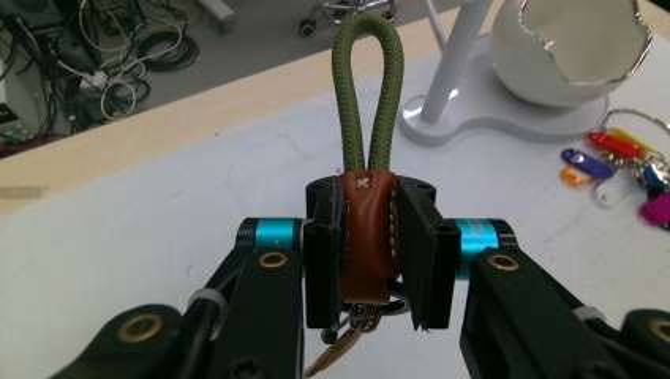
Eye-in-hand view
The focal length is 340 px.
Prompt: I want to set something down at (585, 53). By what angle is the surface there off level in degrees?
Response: 63

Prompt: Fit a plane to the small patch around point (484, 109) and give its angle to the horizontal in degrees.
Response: 2

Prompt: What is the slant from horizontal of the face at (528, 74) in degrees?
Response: 78

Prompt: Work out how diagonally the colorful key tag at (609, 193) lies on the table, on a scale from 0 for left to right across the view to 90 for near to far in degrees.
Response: 30

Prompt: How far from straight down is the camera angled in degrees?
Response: 31

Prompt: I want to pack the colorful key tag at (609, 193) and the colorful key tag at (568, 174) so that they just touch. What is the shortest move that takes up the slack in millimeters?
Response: 9

